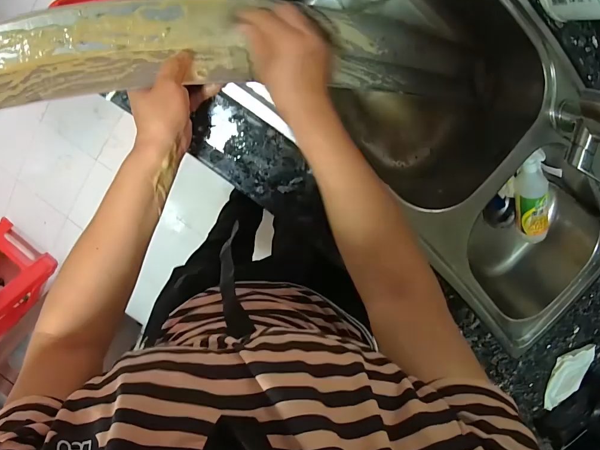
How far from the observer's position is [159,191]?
1.121 feet

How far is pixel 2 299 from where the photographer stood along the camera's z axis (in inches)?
41.19

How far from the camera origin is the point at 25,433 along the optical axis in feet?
0.52

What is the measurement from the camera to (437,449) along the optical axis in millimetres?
164

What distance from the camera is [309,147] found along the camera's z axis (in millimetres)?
385

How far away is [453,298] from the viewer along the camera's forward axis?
21.48 inches

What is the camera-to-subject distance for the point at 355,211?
0.37 meters

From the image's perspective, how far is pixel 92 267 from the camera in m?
0.29

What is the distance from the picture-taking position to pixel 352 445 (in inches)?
6.63
